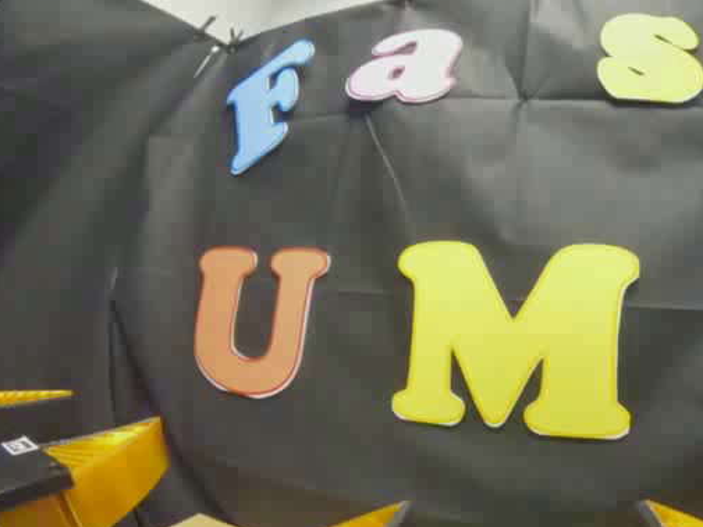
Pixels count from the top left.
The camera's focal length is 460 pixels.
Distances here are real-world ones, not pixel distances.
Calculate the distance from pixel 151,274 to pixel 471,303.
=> 736 mm
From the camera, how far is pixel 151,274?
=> 961 mm
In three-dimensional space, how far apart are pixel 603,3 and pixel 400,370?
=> 896 mm
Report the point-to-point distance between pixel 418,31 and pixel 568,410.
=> 891 mm
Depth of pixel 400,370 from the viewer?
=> 650 mm
